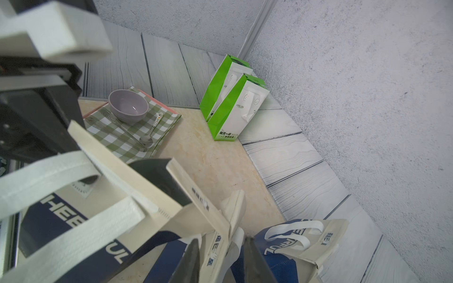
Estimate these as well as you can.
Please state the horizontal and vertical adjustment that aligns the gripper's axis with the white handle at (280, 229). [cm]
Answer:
15.1 cm right and 27.8 cm down
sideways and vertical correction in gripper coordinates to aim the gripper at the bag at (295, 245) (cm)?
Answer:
14.9 cm right and 22.8 cm down
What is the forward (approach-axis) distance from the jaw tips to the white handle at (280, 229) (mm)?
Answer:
232 mm
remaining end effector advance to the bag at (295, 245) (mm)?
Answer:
156 mm
